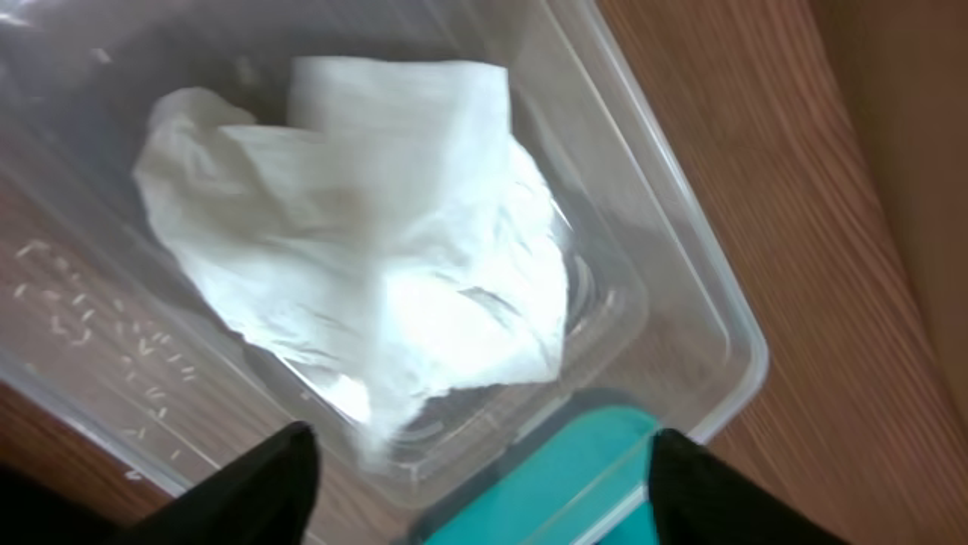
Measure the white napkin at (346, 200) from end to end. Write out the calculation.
Physical span: about 17.2 cm
Endpoints: (297, 61), (421, 407)
Span in the image = sqrt((421 - 297)^2 + (407 - 61)^2) = 368 px
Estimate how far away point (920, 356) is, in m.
0.385
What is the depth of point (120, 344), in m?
0.227
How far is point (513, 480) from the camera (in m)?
0.295
